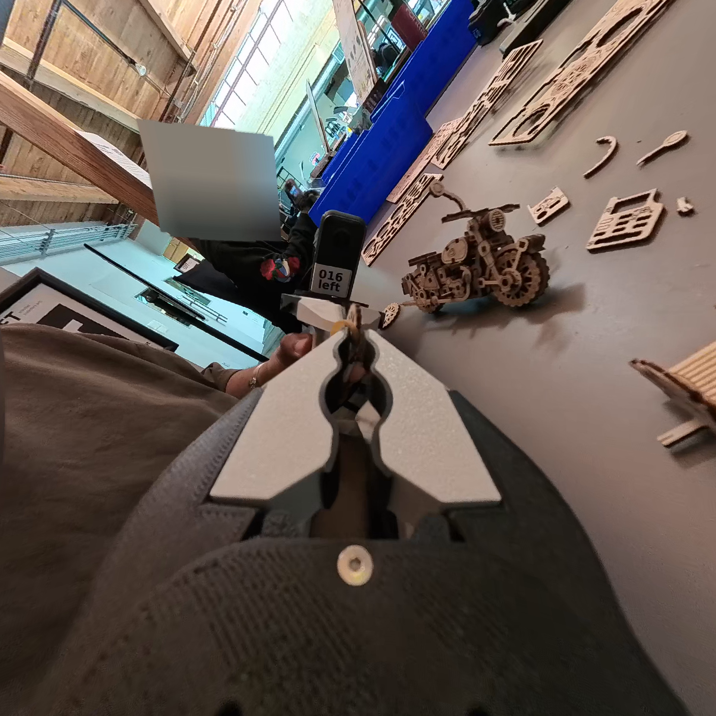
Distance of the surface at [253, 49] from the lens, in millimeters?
4830 mm
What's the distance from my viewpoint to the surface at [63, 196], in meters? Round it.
3.75 m
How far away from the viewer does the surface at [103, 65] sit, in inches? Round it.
140 in
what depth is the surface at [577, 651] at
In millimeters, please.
41 mm
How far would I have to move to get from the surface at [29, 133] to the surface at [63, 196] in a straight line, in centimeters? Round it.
319 cm
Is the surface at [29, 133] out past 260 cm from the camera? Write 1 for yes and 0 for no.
0
